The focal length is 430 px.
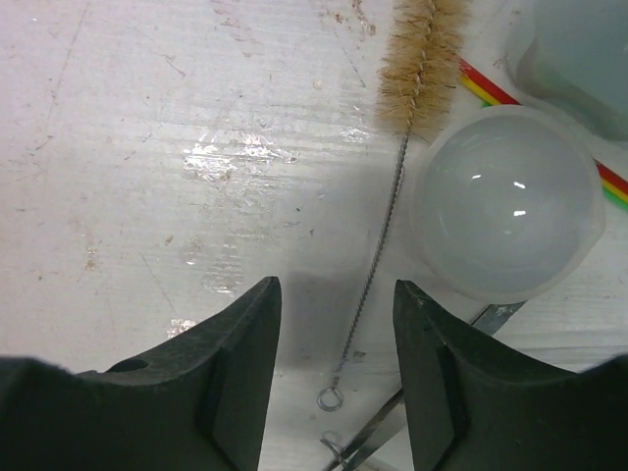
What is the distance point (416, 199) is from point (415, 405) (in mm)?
63

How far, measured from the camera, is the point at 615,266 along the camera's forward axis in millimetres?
158

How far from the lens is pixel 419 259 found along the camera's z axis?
0.530ft

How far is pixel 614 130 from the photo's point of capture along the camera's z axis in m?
0.151

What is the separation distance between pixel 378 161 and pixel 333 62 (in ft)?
0.130

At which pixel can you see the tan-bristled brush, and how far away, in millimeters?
[423, 60], 151 millimeters

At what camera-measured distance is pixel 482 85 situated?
0.152m

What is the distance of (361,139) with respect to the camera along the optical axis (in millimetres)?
158

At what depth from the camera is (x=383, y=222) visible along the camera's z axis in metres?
0.161

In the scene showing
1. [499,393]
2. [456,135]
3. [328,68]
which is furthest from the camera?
[328,68]

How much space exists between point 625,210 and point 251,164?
14.5 cm

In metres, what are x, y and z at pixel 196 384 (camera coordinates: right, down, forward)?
(-0.018, 0.023, 0.066)

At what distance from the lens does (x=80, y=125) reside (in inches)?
6.42

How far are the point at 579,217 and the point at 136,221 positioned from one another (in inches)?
6.29

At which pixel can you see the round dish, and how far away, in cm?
(507, 201), 14.3 cm

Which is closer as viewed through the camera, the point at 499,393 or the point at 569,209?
the point at 499,393

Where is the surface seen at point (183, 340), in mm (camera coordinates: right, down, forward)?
(-27, 22, 92)

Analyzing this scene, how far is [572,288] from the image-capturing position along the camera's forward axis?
160 millimetres

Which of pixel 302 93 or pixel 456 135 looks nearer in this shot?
pixel 456 135
